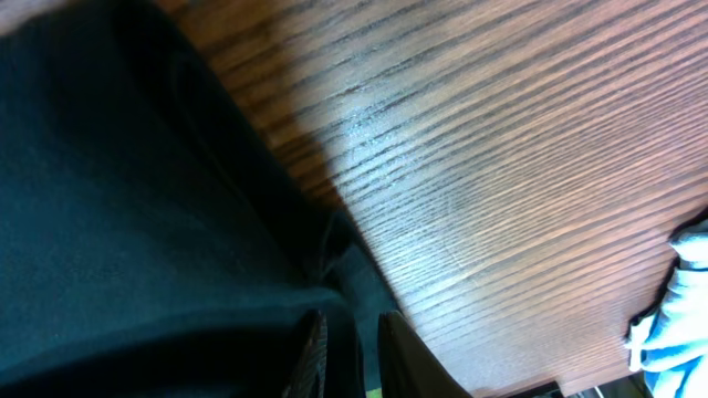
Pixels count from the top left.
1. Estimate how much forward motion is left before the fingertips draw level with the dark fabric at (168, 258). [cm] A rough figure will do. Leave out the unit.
2
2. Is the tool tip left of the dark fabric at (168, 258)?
no
